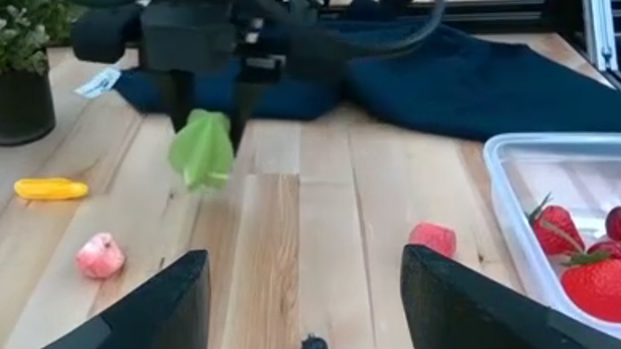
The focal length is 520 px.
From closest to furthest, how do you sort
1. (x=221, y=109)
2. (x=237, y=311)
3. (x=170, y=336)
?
(x=170, y=336)
(x=237, y=311)
(x=221, y=109)

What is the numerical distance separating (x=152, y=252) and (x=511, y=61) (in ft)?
1.476

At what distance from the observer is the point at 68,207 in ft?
1.310

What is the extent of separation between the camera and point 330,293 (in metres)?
0.335

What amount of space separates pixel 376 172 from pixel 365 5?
300 mm

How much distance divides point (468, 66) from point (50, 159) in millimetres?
445

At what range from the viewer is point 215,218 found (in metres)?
0.392

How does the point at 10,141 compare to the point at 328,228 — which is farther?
the point at 10,141

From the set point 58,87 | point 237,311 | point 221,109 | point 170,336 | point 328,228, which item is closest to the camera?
point 170,336

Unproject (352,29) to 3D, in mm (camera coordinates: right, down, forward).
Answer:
(48, -171, 625)

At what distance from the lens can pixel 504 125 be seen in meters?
0.492

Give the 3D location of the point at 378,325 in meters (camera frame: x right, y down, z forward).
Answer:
(0.040, 0.091, 0.316)

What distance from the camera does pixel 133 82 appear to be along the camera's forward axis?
0.568 m

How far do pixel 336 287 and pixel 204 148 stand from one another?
130mm

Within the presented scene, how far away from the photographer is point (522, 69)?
589mm

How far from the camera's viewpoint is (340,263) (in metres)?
0.358

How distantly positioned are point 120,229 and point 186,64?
15.1 cm

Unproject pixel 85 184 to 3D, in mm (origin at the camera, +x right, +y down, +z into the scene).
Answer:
(-184, 8, 406)

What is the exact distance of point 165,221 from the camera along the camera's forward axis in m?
0.387

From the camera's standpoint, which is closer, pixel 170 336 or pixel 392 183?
pixel 170 336

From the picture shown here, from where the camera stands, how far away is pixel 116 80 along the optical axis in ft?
1.883

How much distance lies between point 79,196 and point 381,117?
28.6 cm

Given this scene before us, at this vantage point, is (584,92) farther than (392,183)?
Yes
